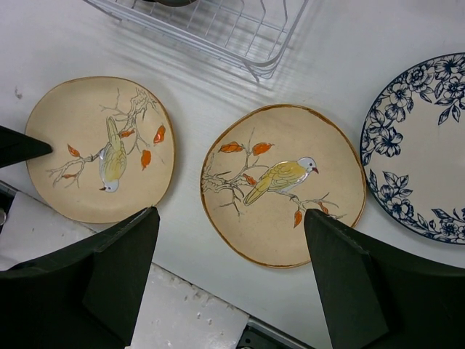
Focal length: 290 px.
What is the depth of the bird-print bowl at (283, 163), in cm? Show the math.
Physical span ≈ 19.6 cm
Edges: (219, 234), (344, 135)
Span in the image = sqrt((344 - 219)^2 + (234 - 135)^2) = 159 px
Distance from the camera = focal length * physical span / span in the image = 290 * 19.6 / 159 = 35.7 cm
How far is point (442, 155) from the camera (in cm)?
33.4
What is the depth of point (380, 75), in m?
0.356
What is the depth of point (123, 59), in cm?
42.2
